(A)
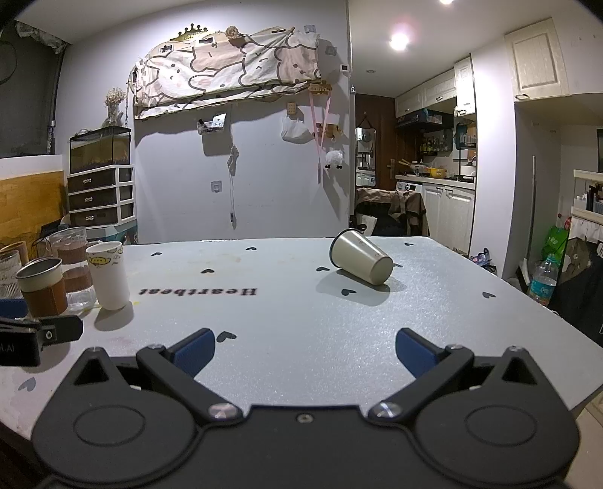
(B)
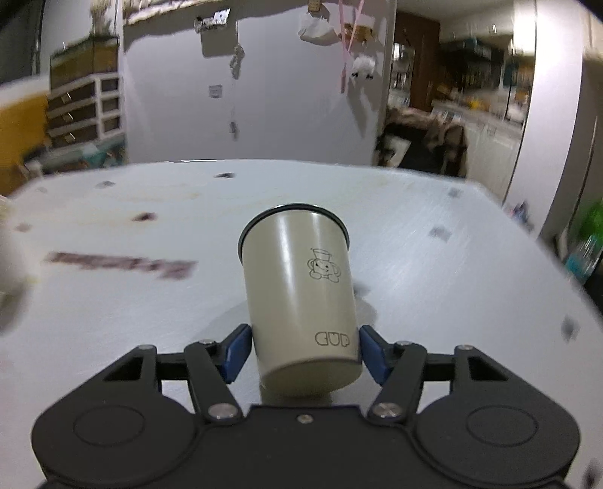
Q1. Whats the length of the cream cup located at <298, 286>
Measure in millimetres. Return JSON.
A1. {"result_mm": 105}

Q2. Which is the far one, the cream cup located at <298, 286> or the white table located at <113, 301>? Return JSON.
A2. {"result": "white table"}

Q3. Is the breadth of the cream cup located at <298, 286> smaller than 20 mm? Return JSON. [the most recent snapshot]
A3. {"result": false}

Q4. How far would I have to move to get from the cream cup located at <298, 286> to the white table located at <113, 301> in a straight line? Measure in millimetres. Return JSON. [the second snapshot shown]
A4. {"result_mm": 195}

